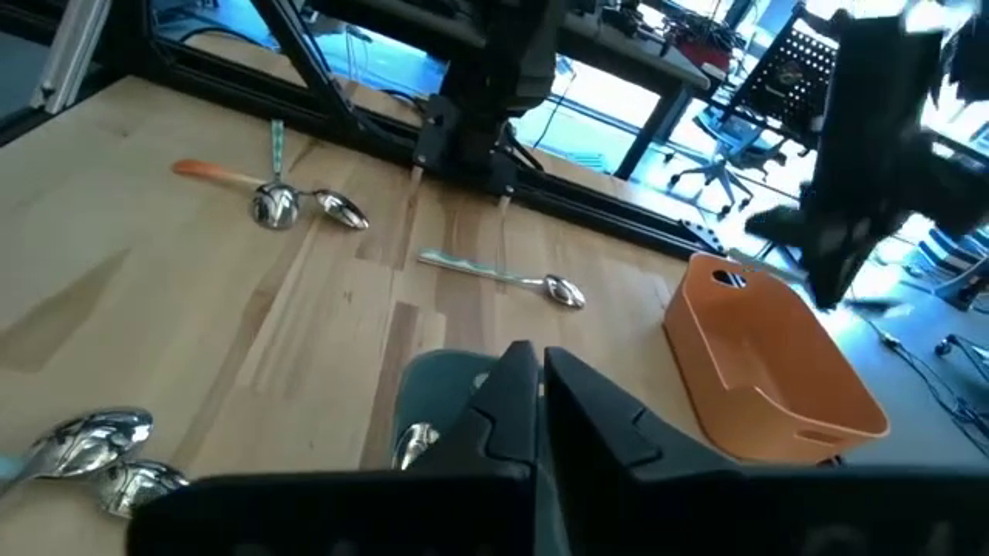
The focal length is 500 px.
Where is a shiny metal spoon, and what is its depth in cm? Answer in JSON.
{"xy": [90, 440], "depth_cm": 25.0}
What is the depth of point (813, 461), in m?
0.432
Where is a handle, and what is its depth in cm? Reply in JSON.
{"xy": [197, 169], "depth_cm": 44.0}
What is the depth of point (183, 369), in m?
0.306
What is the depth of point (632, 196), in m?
0.747
